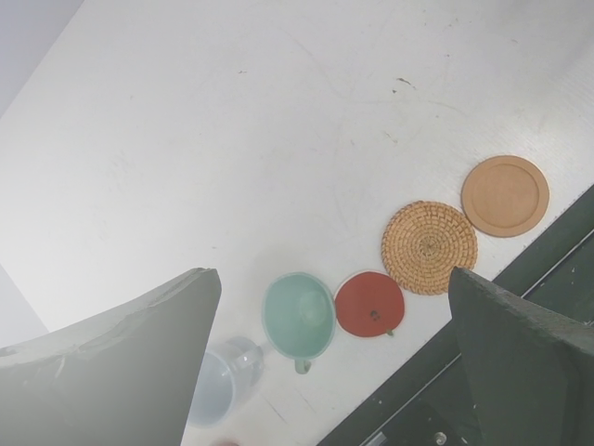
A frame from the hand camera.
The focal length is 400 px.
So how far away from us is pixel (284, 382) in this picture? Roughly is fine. The camera is separated from pixel (284, 382) by 511 mm.
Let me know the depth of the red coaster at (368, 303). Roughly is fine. The z-distance from the camera to the red coaster at (368, 303) is 475 mm.
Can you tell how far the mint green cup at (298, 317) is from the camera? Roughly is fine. The mint green cup at (298, 317) is at a depth of 495 mm.
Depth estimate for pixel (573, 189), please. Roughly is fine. Pixel (573, 189) lies at roughly 404 mm from the camera.
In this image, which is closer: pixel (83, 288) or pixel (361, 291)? From the camera's viewpoint, the closer of pixel (83, 288) and pixel (361, 291) is pixel (361, 291).
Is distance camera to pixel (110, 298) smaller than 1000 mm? yes
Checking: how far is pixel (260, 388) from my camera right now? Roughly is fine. The scene depth at pixel (260, 388) is 523 mm.
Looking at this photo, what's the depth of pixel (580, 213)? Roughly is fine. In this image, the depth of pixel (580, 213) is roughly 404 mm.
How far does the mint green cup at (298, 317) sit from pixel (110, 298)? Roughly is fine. Between pixel (110, 298) and the mint green cup at (298, 317), the distance is 297 mm.
